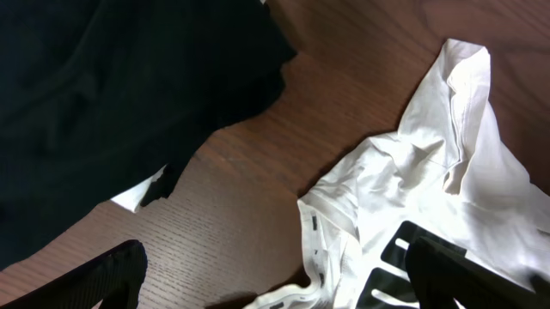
Find the left/right offset of the white cloth near (x=434, y=175) relative to the tips of the gripper. A rough figure will do. Answer in a sentence. The lateral move that lines the hand up with the white cloth near (x=434, y=175) is 17 centimeters right.
if the hand moves 8.6 centimeters straight ahead, does it still fall short of the white cloth near (x=434, y=175) yes
